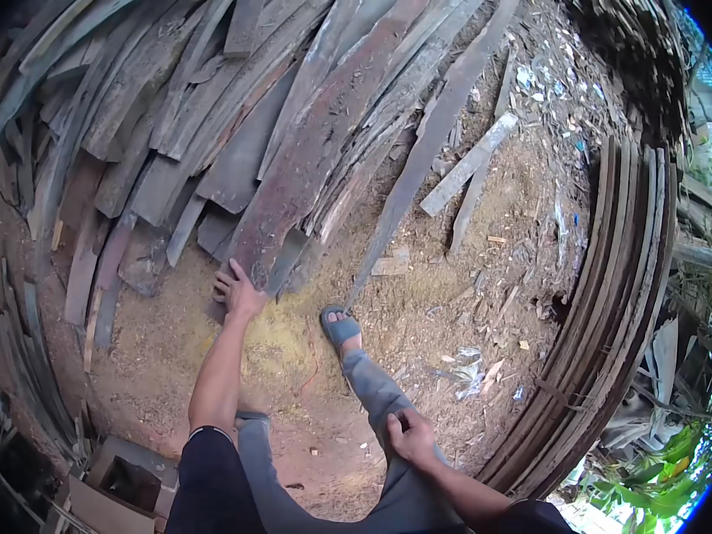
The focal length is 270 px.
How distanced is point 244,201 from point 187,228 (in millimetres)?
184

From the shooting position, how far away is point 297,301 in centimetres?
88.6

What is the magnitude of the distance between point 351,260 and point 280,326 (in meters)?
0.332

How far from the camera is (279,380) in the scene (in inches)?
36.01

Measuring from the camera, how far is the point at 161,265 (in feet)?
2.184

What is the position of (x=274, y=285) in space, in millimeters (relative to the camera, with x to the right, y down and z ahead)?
(-242, 56, 784)

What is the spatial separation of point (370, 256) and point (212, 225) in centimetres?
48.5

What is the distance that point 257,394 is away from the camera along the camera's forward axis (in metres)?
0.928

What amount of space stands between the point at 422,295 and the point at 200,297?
78.2 cm

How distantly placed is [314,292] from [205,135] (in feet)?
1.946

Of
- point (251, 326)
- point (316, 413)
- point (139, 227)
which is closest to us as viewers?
point (139, 227)

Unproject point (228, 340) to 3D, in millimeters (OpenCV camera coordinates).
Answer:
(-229, 133, 443)

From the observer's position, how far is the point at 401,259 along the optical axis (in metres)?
0.932

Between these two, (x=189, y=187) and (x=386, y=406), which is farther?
(x=189, y=187)

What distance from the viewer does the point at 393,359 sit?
0.986 metres

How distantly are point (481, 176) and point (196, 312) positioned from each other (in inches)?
44.48

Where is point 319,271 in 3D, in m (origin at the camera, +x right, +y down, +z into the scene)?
(-0.118, 0.016, 0.886)

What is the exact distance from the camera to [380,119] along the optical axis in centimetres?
66.8

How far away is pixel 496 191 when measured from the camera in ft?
3.254

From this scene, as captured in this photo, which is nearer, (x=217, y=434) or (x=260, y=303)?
(x=217, y=434)

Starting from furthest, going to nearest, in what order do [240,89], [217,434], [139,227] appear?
[139,227] > [240,89] > [217,434]

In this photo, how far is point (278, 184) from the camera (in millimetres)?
606

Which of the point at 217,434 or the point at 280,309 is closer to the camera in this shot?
the point at 217,434
